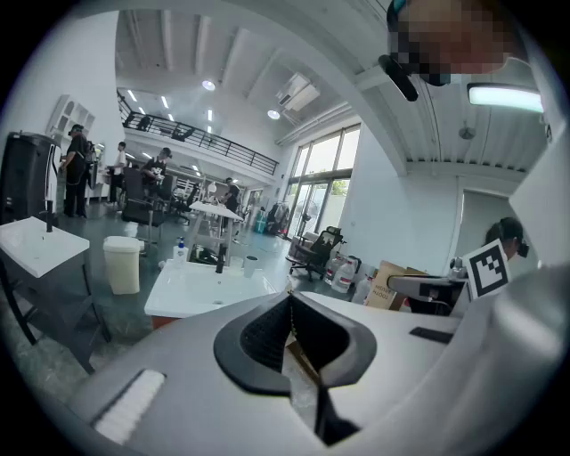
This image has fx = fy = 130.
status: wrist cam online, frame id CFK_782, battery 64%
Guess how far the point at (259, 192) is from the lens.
7.20 meters
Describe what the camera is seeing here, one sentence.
A fisheye view of a large bright indoor workspace with white sinks, chairs, boxes, tall windows and several people, with gripper parts in the foreground.
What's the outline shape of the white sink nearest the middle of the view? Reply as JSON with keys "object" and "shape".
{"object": "white sink", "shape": "rectangular"}
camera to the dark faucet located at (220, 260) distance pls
0.68 meters
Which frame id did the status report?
The reported frame id is CFK_782.
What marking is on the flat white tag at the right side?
black blocky fiducial-style pattern
